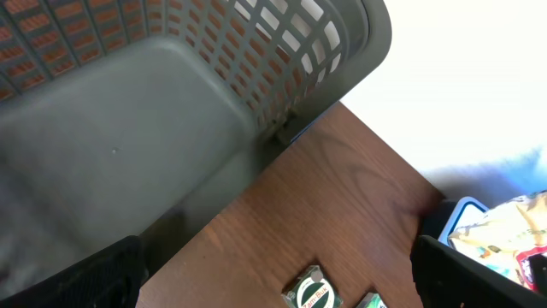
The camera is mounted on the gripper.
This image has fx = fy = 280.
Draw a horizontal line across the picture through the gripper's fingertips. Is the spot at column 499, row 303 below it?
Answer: yes
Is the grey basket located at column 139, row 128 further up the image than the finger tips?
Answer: yes
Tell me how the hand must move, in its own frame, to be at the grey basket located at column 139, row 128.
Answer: 179 millimeters left, 58 millimeters down and 271 millimeters forward
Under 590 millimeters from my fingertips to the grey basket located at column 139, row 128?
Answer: yes
